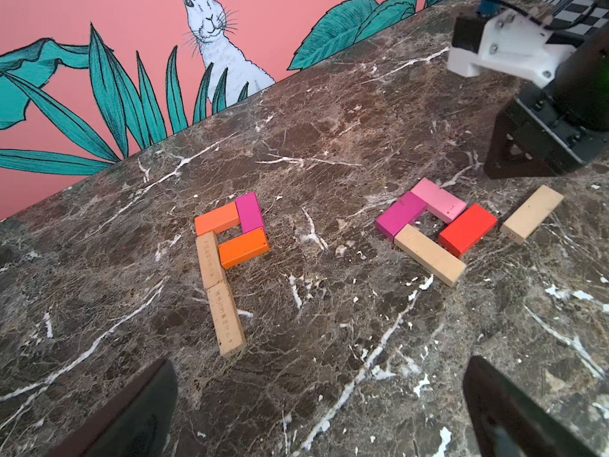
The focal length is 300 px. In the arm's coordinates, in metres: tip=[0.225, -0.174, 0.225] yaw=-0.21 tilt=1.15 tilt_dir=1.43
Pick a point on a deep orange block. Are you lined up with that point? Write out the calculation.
Deep orange block: pixel (249, 244)
Spot straight below the gripper: (354, 426)
Gap right in the picture ≈ -0.117 m
Gap up in the picture ≈ 0.175 m
Picture right, in the arm's axes = (cos(yaw), sin(yaw)) = (cos(-0.21), sin(-0.21)) = (0.978, -0.208)
Picture up, in the arm's axes = (-sin(yaw), cos(yaw)) = (0.208, 0.978)
Move = gap right × picture right + gap up × picture up = -0.117 × (0.978, -0.208) + 0.175 × (0.208, 0.978) = (-0.078, 0.195) m
Goal = tip + move = (0.225, -0.174) + (-0.078, 0.195) = (0.147, 0.021) m
Length of the move = √((-0.078)² + 0.195²) = 0.210 m
Lined up (within 0.02 m)? 0.210 ≥ 0.02, so no
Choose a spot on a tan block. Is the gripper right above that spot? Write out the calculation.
Tan block: pixel (436, 259)
Spot straight below the gripper: (354, 426)
Gap right in the picture ≈ 0.099 m
Gap up in the picture ≈ 0.136 m
Picture right, in the arm's axes = (cos(yaw), sin(yaw)) = (cos(-0.21), sin(-0.21)) = (0.978, -0.208)
Picture up, in the arm's axes = (-sin(yaw), cos(yaw)) = (0.208, 0.978)
Move = gap right × picture right + gap up × picture up = 0.099 × (0.978, -0.208) + 0.136 × (0.208, 0.978) = (0.125, 0.112) m
Goal = tip + move = (0.225, -0.174) + (0.125, 0.112) = (0.350, -0.062) m
Length of the move = √(0.125² + 0.112²) = 0.168 m
Lined up (within 0.02 m)? 0.168 ≥ 0.02, so no
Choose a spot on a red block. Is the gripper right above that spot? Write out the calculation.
Red block: pixel (474, 223)
Spot straight below the gripper: (354, 426)
Gap right in the picture ≈ 0.150 m
Gap up in the picture ≈ 0.174 m
Picture right, in the arm's axes = (cos(yaw), sin(yaw)) = (cos(-0.21), sin(-0.21)) = (0.978, -0.208)
Picture up, in the arm's axes = (-sin(yaw), cos(yaw)) = (0.208, 0.978)
Move = gap right × picture right + gap up × picture up = 0.150 × (0.978, -0.208) + 0.174 × (0.208, 0.978) = (0.183, 0.139) m
Goal = tip + move = (0.225, -0.174) + (0.183, 0.139) = (0.408, -0.035) m
Length of the move = √(0.183² + 0.139²) = 0.230 m
Lined up (within 0.02 m)? 0.230 ≥ 0.02, so no
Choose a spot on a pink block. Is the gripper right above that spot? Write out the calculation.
Pink block: pixel (404, 212)
Spot straight below the gripper: (354, 426)
Gap right in the picture ≈ 0.077 m
Gap up in the picture ≈ 0.199 m
Picture right, in the arm's axes = (cos(yaw), sin(yaw)) = (cos(-0.21), sin(-0.21)) = (0.978, -0.208)
Picture up, in the arm's axes = (-sin(yaw), cos(yaw)) = (0.208, 0.978)
Move = gap right × picture right + gap up × picture up = 0.077 × (0.978, -0.208) + 0.199 × (0.208, 0.978) = (0.117, 0.179) m
Goal = tip + move = (0.225, -0.174) + (0.117, 0.179) = (0.342, 0.005) m
Length of the move = √(0.117² + 0.179²) = 0.214 m
Lined up (within 0.02 m)? 0.214 ≥ 0.02, so no
